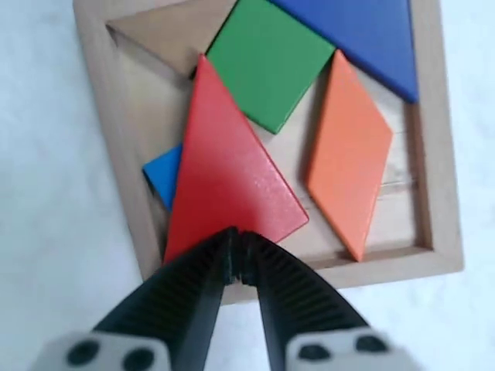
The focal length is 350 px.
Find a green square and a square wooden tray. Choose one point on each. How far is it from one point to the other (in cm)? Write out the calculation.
Green square: at (267, 57), depth: about 12.2 cm
Square wooden tray: at (141, 97), depth: about 13.6 cm
Difference in the image plane: about 4.9 cm
Depth difference = 13.6 - 12.2 = 1.4 cm
Straight-line distance = sqrt(difference in the image plane^2 + depth difference^2) = sqrt(4.9^2 + 1.4^2) = 5.1 cm
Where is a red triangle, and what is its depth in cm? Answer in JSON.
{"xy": [230, 185], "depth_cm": 12.9}
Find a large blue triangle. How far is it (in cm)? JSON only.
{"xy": [372, 32], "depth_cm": 12.0}
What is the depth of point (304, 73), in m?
0.122
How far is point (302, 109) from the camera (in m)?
0.134
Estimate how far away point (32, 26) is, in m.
0.135
